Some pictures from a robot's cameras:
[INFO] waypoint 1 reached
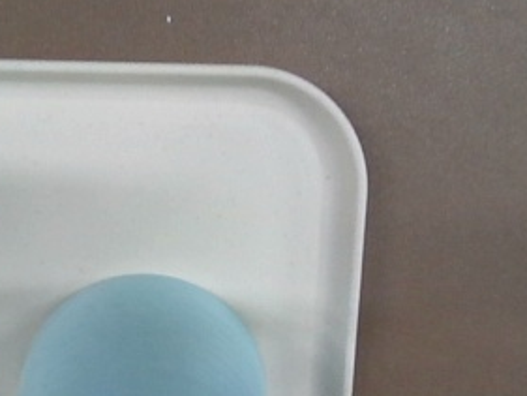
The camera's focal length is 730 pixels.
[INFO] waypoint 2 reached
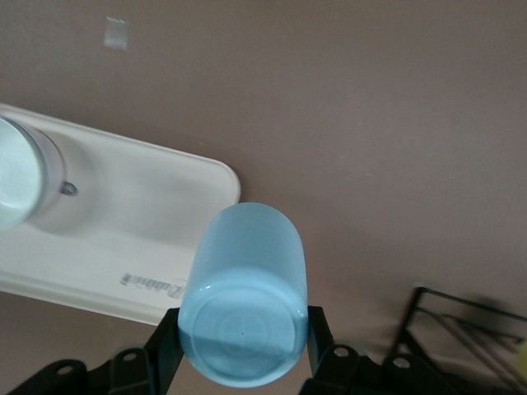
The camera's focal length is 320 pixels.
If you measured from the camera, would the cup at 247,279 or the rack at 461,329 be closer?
the cup
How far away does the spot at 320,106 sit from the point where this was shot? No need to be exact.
363mm
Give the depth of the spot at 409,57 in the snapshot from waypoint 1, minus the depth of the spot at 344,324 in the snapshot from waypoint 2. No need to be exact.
-192mm
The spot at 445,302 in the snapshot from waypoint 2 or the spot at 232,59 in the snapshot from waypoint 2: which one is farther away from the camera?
the spot at 445,302 in the snapshot from waypoint 2
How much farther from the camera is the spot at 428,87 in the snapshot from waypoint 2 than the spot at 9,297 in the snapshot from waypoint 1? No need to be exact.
151mm
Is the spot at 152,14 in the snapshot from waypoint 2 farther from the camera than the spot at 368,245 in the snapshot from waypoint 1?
yep
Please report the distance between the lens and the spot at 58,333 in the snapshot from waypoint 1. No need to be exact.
193mm
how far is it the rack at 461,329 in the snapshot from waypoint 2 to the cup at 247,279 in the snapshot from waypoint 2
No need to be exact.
414mm
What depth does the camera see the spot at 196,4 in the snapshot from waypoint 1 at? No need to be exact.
210mm
